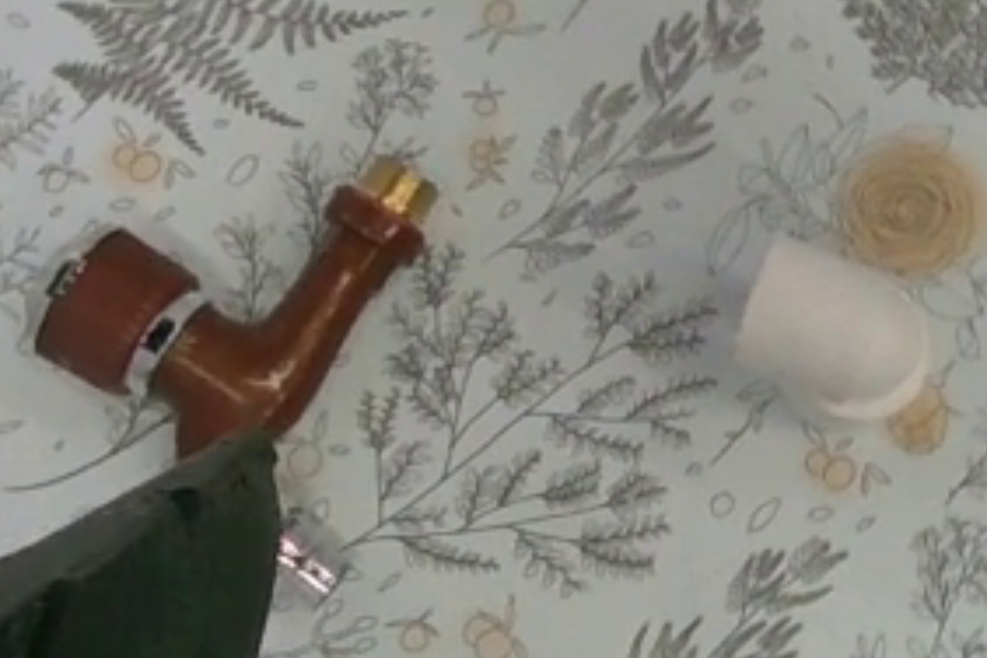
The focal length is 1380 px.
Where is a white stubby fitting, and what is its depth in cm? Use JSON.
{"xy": [831, 330], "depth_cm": 31.8}
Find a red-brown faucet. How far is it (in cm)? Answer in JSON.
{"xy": [131, 327], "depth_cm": 33.6}
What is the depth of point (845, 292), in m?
0.321
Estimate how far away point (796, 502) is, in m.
0.364
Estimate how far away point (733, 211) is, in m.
0.379
